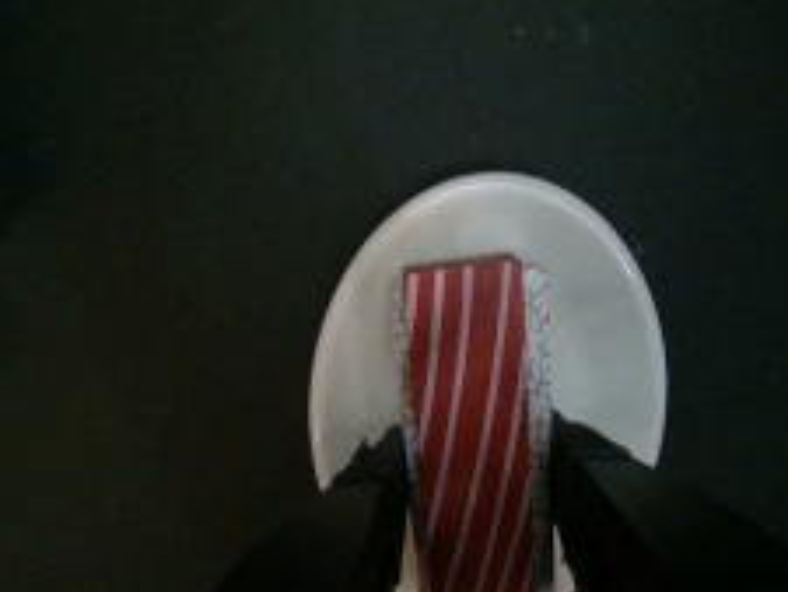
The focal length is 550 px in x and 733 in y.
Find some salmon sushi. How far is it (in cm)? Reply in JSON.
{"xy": [478, 464], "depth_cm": 12.5}
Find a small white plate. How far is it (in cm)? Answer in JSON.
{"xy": [597, 324], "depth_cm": 15.4}
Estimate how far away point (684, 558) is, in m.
0.08
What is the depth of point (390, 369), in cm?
15.5
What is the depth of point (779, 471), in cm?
18.0
